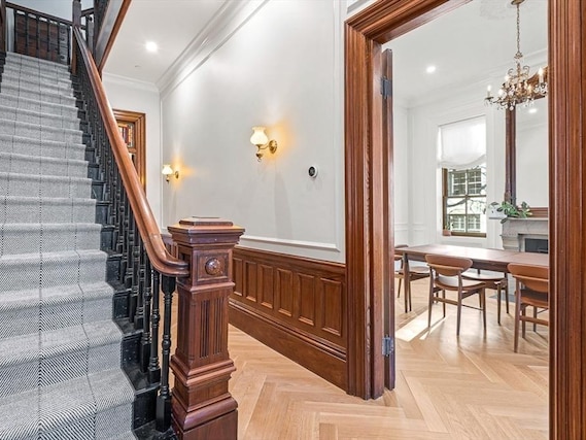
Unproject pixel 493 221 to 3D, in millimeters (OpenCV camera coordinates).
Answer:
(3171, 18, 5257)

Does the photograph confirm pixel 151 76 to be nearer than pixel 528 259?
No

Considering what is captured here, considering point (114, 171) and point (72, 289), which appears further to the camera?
point (114, 171)

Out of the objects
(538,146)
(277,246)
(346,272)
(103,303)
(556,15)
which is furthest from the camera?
(538,146)

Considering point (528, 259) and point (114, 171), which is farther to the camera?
point (528, 259)

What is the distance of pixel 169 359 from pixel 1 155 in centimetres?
209

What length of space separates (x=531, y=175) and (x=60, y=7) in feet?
26.8

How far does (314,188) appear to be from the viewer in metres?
2.52

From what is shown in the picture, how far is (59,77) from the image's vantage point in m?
3.95

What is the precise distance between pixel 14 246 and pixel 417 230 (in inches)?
240

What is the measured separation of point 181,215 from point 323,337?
3412mm

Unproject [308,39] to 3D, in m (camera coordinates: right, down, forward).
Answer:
(0.12, -1.40, 2.53)

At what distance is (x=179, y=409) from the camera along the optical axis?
1343 mm

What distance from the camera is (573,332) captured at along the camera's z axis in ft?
3.98

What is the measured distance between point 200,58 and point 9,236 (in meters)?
3.27

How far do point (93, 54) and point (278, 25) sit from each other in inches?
130

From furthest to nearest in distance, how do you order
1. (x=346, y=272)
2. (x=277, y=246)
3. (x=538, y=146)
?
(x=538, y=146) > (x=277, y=246) > (x=346, y=272)

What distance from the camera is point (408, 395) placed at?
217 cm

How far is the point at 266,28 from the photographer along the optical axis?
3.02 metres

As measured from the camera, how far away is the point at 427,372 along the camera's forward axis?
97.7 inches

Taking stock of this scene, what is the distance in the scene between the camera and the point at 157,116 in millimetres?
5687

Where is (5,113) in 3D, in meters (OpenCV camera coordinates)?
(-2.55, -0.94, 2.81)

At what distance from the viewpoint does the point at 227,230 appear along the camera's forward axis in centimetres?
139
